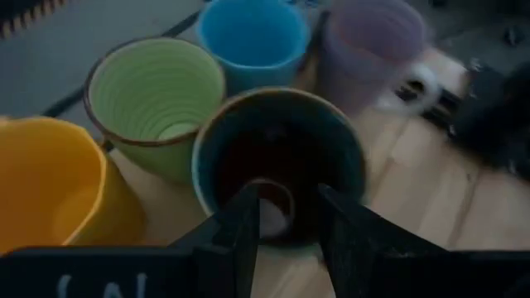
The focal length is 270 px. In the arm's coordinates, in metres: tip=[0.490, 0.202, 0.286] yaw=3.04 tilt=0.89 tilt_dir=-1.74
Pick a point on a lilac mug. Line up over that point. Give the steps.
Lilac mug: pixel (373, 45)
Where the gripper would land: (258, 275)
Offset right in the image ≈ 0.088 m
Offset up in the image ≈ 0.161 m
Image right, in the arm's axes = (cos(yaw), sin(yaw)) = (cos(3.04), sin(3.04)) = (-0.995, 0.101)
Image up, in the arm's axes = (-sin(yaw), cos(yaw)) = (-0.101, -0.995)
Move = offset right · image right + offset up · image up = 0.088 · (-0.995, 0.101) + 0.161 · (-0.101, -0.995) = (-0.104, -0.151) m
Target = tip + move = (0.490, 0.202) + (-0.104, -0.151) = (0.386, 0.051) m
Length of the move = √((-0.104)² + (-0.151)²) = 0.183 m
Already lined up (within 0.02 m)? 0.183 ≥ 0.02, so no
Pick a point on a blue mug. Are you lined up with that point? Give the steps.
Blue mug: pixel (252, 41)
Where the gripper would land: (258, 275)
Offset right in the image ≈ -0.018 m
Offset up in the image ≈ 0.170 m
Image right, in the arm's axes = (cos(yaw), sin(yaw)) = (cos(3.04), sin(3.04)) = (-0.995, 0.101)
Image up, in the arm's axes = (-sin(yaw), cos(yaw)) = (-0.101, -0.995)
Move = offset right · image right + offset up · image up = -0.018 · (-0.995, 0.101) + 0.170 · (-0.101, -0.995) = (0.001, -0.171) m
Target = tip + move = (0.490, 0.202) + (0.001, -0.171) = (0.491, 0.031) m
Length of the move = √(0.001² + (-0.171)²) = 0.171 m
Lined up (within 0.02 m)? 0.171 ≥ 0.02, so no
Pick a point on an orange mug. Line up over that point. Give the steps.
Orange mug: pixel (45, 190)
Where the gripper would land: (258, 275)
Offset right in the image ≈ -0.156 m
Offset up in the image ≈ 0.029 m
Image right, in the arm's axes = (cos(yaw), sin(yaw)) = (cos(3.04), sin(3.04)) = (-0.995, 0.101)
Image up, in the arm's axes = (-sin(yaw), cos(yaw)) = (-0.101, -0.995)
Move = offset right · image right + offset up · image up = -0.156 · (-0.995, 0.101) + 0.029 · (-0.101, -0.995) = (0.152, -0.045) m
Target = tip + move = (0.490, 0.202) + (0.152, -0.045) = (0.642, 0.157) m
Length of the move = √(0.152² + (-0.045)²) = 0.159 m
Already lined up (within 0.02 m)? 0.159 ≥ 0.02, so no
